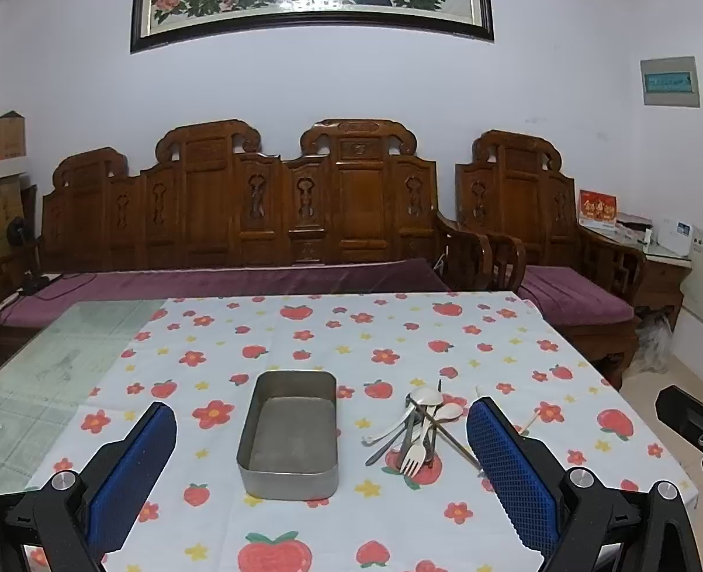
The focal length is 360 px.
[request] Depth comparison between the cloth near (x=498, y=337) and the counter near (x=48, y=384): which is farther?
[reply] It would be the cloth.
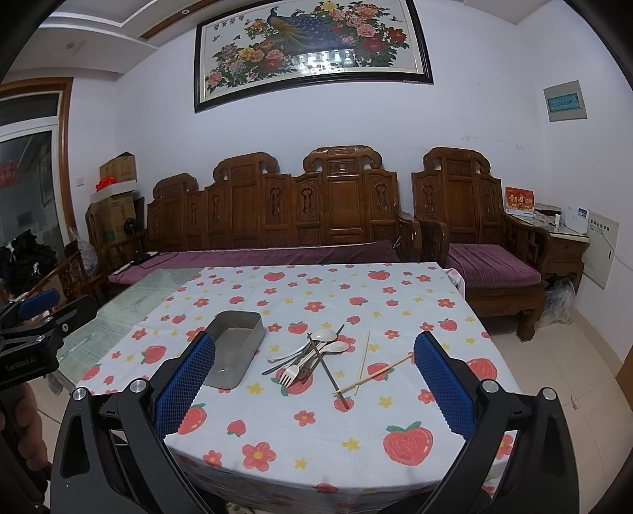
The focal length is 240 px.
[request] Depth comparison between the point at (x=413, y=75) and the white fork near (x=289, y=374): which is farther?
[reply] It would be the point at (x=413, y=75).
